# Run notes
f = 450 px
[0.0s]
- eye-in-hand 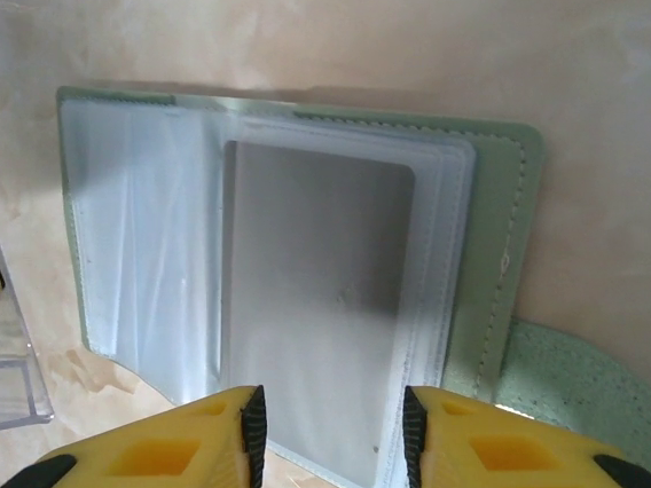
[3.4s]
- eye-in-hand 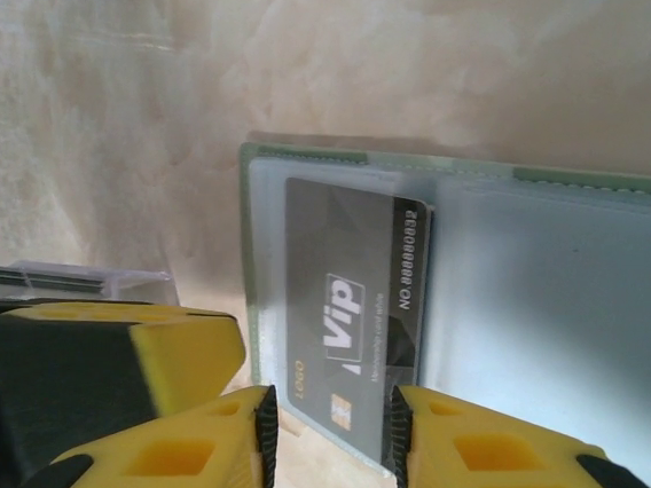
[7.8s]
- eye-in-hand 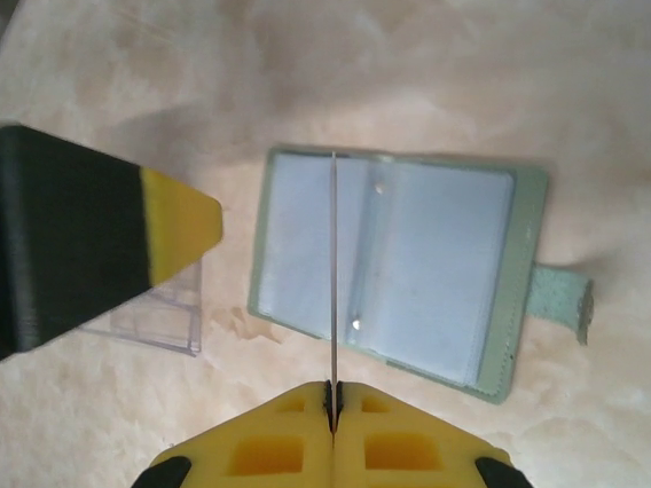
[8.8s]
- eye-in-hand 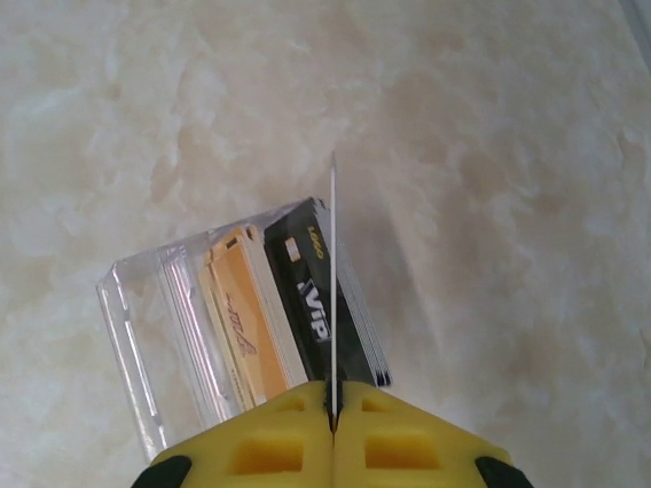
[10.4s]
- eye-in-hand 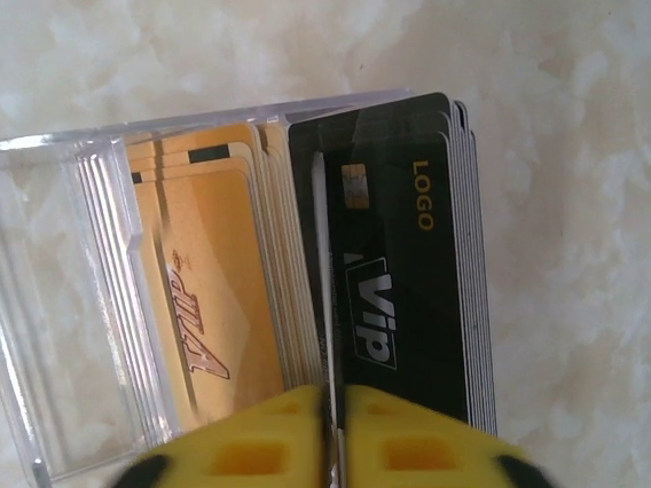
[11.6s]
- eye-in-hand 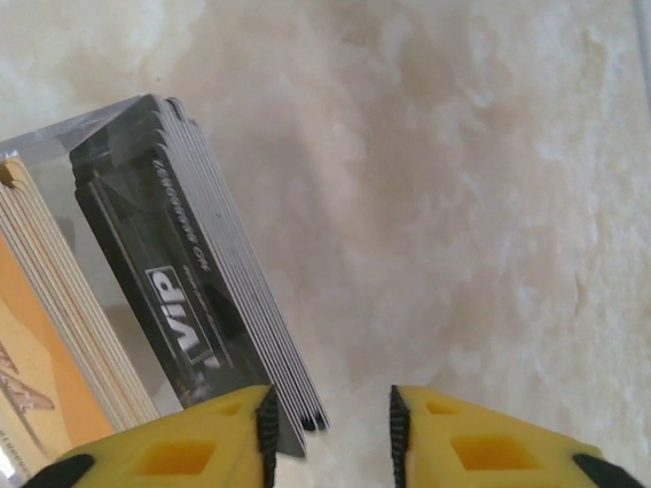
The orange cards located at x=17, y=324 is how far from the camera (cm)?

Roughly 10.5 centimetres.

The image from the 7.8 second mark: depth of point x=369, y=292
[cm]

It's 22.9 centimetres away.

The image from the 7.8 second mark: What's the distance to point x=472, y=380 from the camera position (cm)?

Roughly 19.9 centimetres from the viewpoint.

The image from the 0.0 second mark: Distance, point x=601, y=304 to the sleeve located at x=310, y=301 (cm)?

Around 6.6 centimetres, point to point.

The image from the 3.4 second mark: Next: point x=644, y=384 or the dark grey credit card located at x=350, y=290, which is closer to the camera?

Point x=644, y=384 is in front.

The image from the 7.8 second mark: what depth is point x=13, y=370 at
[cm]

Its depth is about 48.8 centimetres.

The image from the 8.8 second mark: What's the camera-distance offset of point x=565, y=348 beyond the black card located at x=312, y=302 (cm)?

Point x=565, y=348 sits 9.0 centimetres further back.

